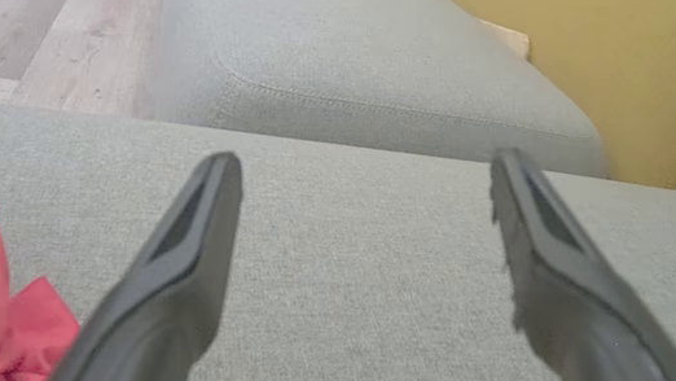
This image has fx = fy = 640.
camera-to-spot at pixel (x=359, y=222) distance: 399 millimetres.
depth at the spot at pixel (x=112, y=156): 407 millimetres.
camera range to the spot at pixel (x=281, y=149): 477 millimetres.
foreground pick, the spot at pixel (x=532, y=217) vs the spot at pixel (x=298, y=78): The spot at pixel (x=532, y=217).
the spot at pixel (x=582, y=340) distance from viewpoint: 74 millimetres.
